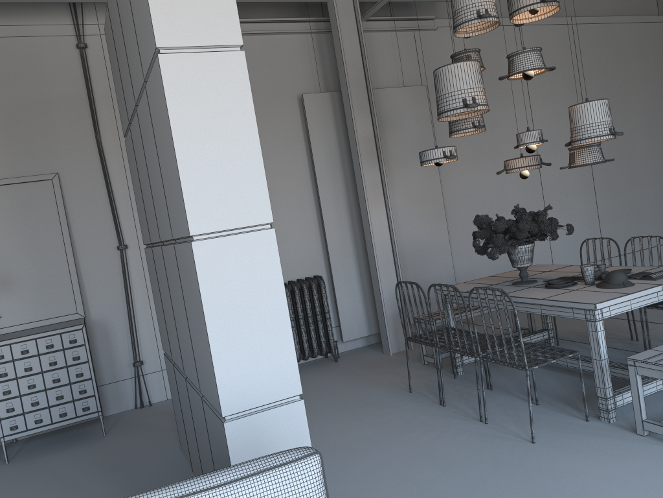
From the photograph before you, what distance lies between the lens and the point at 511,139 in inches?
308

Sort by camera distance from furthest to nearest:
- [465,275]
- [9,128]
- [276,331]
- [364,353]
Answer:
[465,275]
[364,353]
[9,128]
[276,331]

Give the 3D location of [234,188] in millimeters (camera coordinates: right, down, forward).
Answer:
(-438, -274, 2597)

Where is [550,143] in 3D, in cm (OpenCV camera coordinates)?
(308, -148, 810)

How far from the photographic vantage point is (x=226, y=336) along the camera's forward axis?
257 cm

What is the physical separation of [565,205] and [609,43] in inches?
103

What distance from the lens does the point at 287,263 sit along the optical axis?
651cm

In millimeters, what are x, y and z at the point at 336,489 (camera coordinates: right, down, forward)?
(29, 1428, 3408)

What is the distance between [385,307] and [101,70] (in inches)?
151

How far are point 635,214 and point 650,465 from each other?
21.7 ft

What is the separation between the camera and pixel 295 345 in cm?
619

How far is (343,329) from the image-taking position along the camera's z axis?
659 centimetres

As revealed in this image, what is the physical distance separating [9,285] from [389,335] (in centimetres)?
380

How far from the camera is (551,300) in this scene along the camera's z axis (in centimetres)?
393

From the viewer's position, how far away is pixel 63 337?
4977 millimetres

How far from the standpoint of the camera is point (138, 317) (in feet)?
19.2

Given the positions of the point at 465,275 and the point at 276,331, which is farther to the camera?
the point at 465,275

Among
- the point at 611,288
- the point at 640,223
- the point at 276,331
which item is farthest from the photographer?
the point at 640,223

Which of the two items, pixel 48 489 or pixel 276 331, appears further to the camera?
pixel 48 489

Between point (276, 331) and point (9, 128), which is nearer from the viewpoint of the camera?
point (276, 331)

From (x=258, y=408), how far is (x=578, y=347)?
3.85 metres

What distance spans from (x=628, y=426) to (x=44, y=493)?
3975mm

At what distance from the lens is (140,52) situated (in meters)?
2.88
